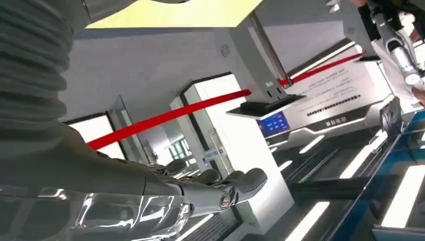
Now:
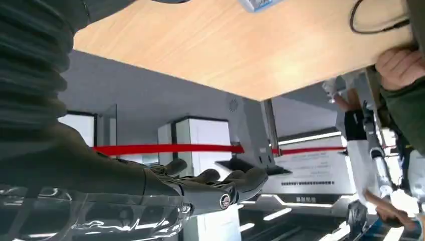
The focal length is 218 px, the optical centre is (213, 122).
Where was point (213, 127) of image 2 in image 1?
[219, 83]
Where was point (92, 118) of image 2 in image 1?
[105, 116]
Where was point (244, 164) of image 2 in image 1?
[254, 104]
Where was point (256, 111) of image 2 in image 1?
[251, 47]
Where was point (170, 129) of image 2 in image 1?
[180, 100]
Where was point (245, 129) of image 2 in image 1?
[244, 69]
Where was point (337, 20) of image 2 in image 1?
out of view
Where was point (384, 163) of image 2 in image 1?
[405, 52]
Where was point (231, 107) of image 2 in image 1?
[224, 53]
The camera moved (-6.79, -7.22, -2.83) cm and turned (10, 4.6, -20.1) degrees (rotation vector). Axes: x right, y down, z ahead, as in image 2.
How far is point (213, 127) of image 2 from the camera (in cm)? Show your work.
Same point in image 1: (219, 83)
Lens distortion: small
With the camera's turn undone = (219, 83) rotated by (-10, -4.6, 20.1) degrees = (208, 122)
Shift in x = 208 - 213 = -5 px, too small to triangulate
Depth ~ 391.6 cm
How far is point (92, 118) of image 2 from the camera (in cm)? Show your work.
Same point in image 1: (105, 116)
Lens distortion: small
With the camera's turn undone = (105, 116) rotated by (-10, -4.6, 20.1) degrees = (86, 112)
Shift in x = 86 - 92 = -6 px, too small to triangulate
Depth ~ 294.1 cm
